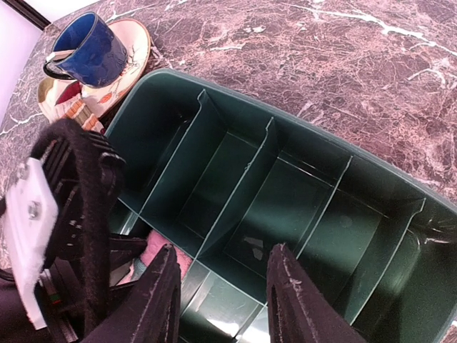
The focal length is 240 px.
gripper advance to level with the green tray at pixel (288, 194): 4.8 in
the blue mug L/R of the jaws: left
the blue mug range from camera: 10.7 in
lateral gap from the fingertips to the green tray: right 2.3 in
